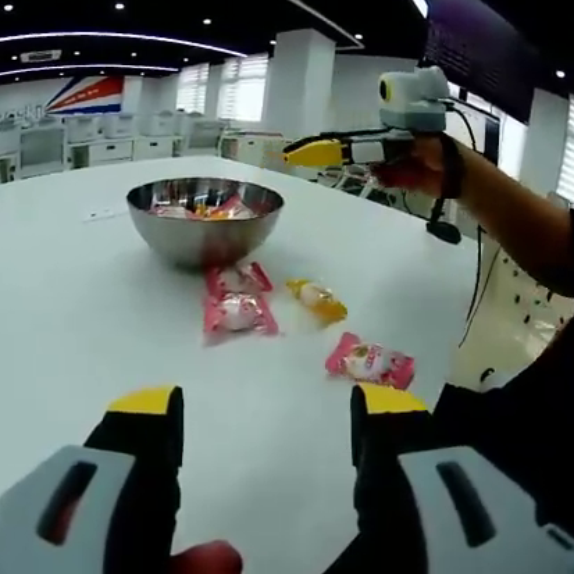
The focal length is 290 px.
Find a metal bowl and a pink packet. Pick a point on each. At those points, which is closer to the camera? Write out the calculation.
Metal bowl: at (200, 243), depth ≈ 29.7 cm
Pink packet: at (367, 362), depth ≈ 22.1 cm
Depths: 22.1 < 29.7
Closer to the camera: pink packet
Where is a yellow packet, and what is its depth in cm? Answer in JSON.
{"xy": [316, 298], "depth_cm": 30.7}
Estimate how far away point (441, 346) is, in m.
0.268
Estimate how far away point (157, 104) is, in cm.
602.8
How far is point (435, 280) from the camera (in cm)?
41.4
